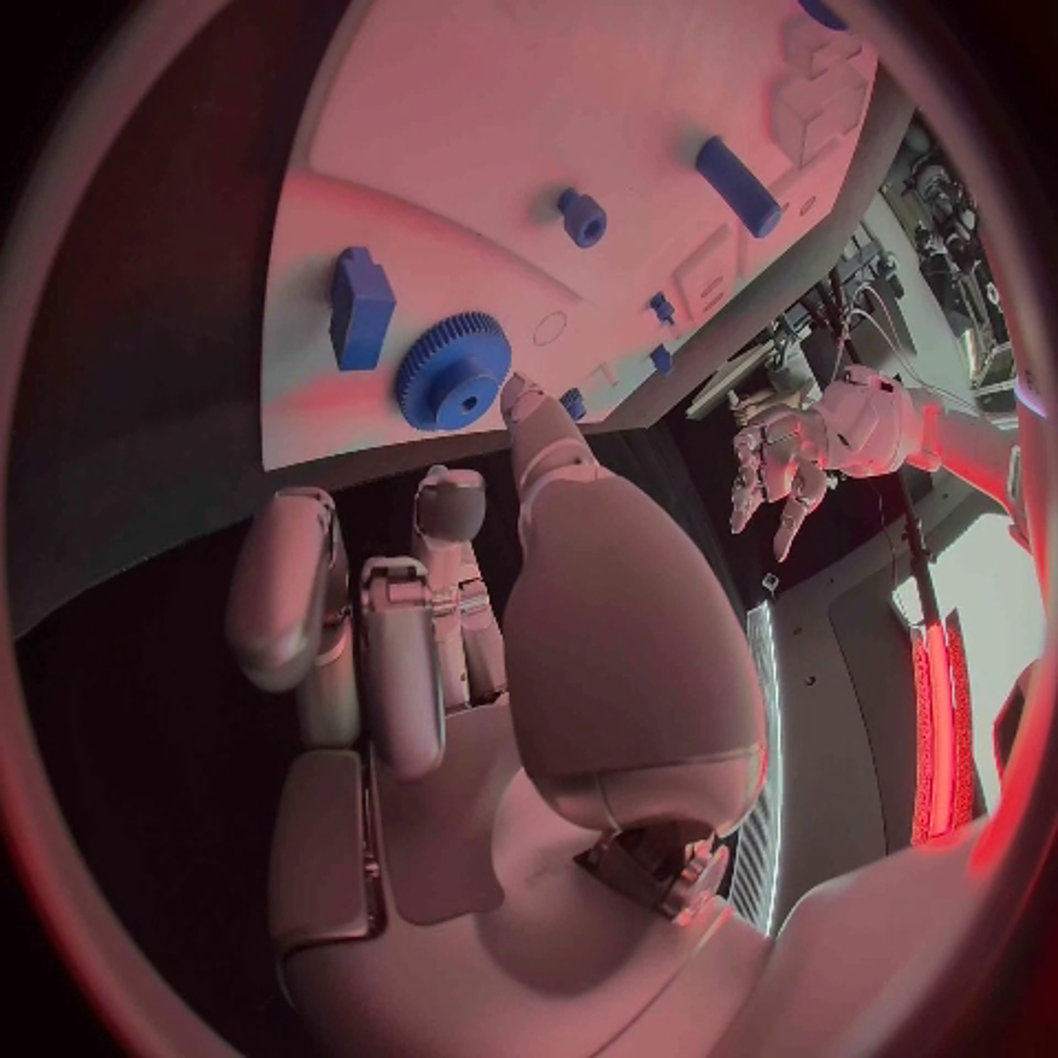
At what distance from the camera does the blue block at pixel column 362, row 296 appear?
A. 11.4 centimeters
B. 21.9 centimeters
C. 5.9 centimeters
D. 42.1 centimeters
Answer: C
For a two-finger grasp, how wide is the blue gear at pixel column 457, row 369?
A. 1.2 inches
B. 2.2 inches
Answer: B
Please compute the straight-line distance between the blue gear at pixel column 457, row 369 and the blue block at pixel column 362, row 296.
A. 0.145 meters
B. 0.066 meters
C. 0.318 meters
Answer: B
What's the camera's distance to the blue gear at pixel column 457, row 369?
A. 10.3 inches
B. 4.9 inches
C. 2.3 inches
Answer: B
